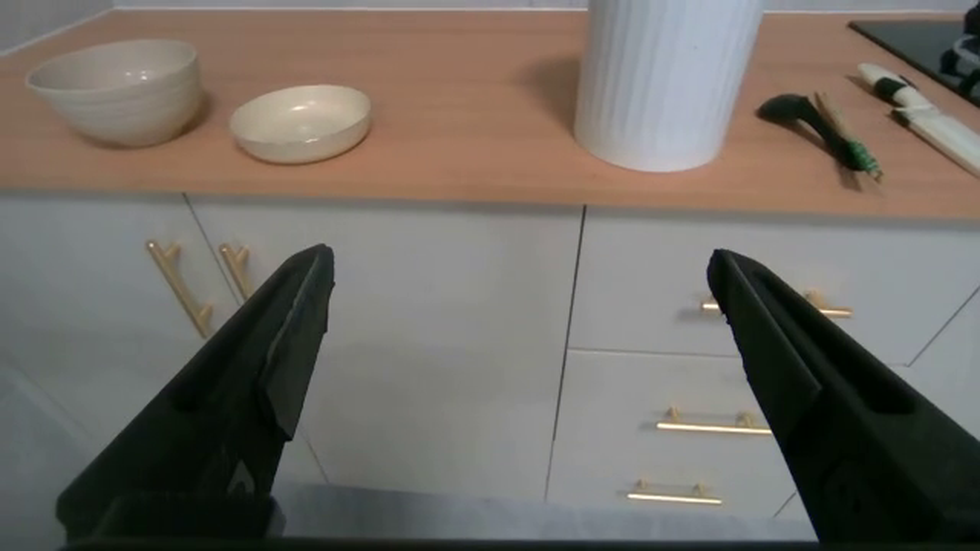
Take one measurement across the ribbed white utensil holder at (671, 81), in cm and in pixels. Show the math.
Physical span ≈ 13.1 cm
Edges: (581, 71), (738, 90)
Apparent span = sqrt((738 - 581)^2 + (90 - 71)^2) = 158 px
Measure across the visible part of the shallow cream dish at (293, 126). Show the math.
Physical span ≈ 13.5 cm
Edges: (234, 139), (370, 110)
Apparent span = sqrt((370 - 234)^2 + (139 - 110)^2) = 139 px
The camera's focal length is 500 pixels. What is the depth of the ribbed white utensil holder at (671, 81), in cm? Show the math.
Depth = focal length * physical span / apparent span = 500 * 13.1 / 158 = 41.5 cm
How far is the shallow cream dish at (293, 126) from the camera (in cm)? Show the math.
Depth = focal length * physical span / apparent span = 500 * 13.5 / 139 = 48.6 cm
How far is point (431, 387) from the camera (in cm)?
68.7
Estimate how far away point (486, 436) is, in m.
0.772
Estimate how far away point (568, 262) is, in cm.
50.1
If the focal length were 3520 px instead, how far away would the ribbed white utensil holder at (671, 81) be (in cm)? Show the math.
Depth = focal length * physical span / apparent span = 3520 * 13.1 / 158 = 291.8 cm
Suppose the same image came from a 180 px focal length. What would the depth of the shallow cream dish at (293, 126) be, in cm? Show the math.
Depth = focal length * physical span / apparent span = 180 * 13.5 / 139 = 17.5 cm
